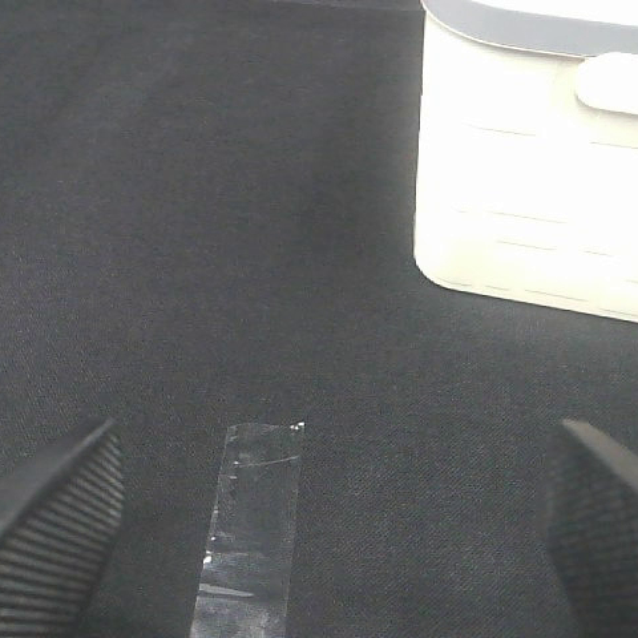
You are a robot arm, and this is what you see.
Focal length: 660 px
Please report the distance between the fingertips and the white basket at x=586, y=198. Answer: Estimated at 11.4 in.
